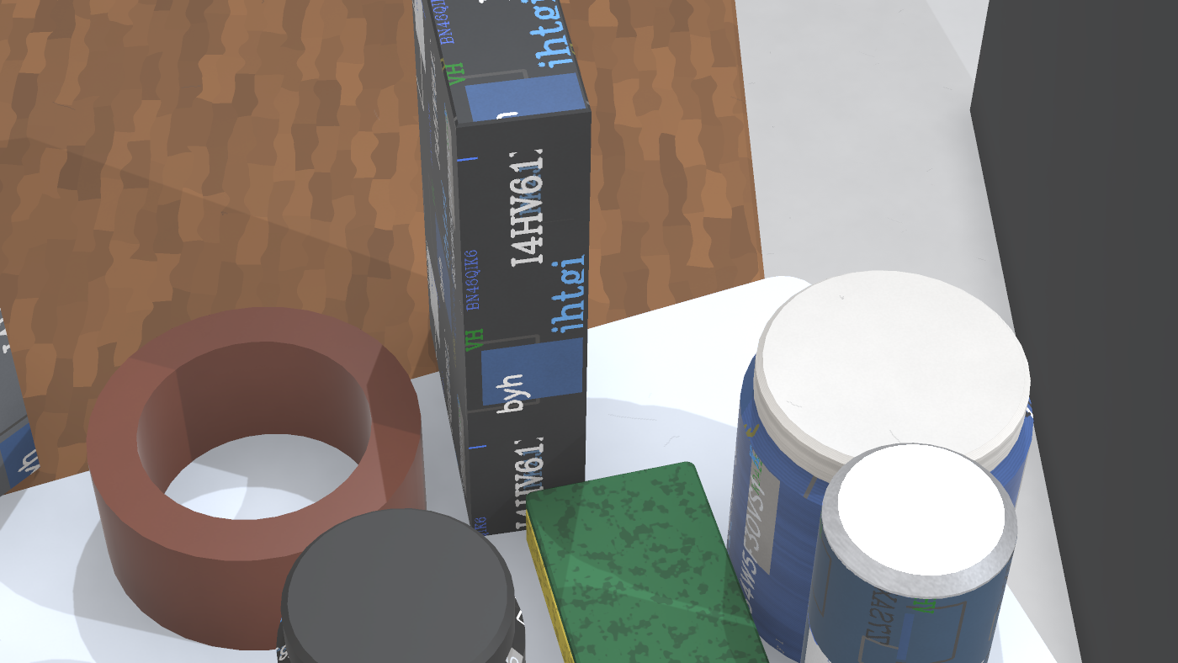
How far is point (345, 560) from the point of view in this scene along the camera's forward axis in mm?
639

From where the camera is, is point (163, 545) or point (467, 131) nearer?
point (467, 131)

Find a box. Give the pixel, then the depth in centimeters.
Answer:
[506,244], 69.2 centimeters

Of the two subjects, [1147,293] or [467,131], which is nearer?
[467,131]

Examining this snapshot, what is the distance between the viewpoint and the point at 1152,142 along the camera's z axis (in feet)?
5.302

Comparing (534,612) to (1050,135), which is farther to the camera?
(1050,135)

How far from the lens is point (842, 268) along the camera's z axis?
212.9 cm

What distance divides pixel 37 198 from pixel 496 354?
0.855 feet

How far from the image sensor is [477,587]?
634 mm

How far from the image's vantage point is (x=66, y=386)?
0.836m

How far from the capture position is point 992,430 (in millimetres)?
687

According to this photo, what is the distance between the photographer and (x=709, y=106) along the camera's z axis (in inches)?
37.09

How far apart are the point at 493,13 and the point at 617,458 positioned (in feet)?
0.633

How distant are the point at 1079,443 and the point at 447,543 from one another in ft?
4.166

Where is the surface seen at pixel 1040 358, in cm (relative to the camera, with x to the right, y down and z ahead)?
(38.1, 2.2, 197.6)

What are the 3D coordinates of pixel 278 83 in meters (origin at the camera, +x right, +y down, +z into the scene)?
(-0.126, -0.100, 0.948)

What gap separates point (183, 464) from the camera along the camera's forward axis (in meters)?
0.810

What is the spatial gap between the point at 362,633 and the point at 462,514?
7.01 inches
